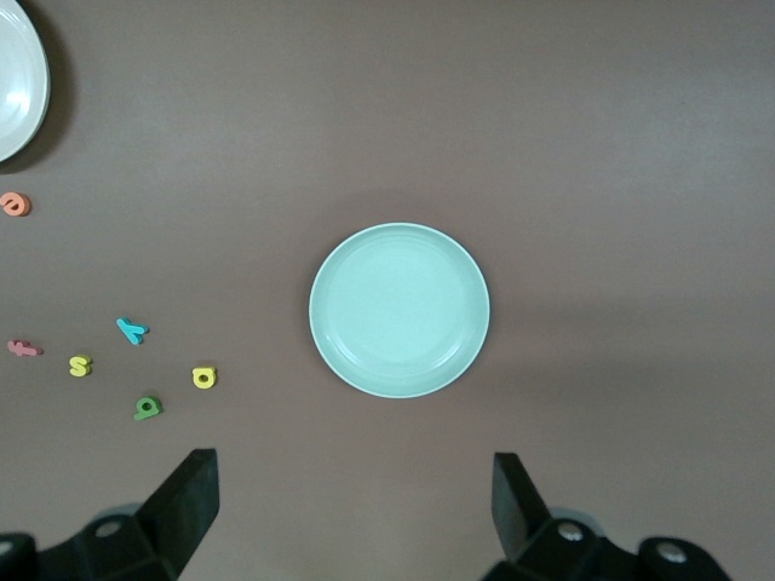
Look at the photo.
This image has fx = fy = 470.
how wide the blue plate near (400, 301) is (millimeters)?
197 millimeters
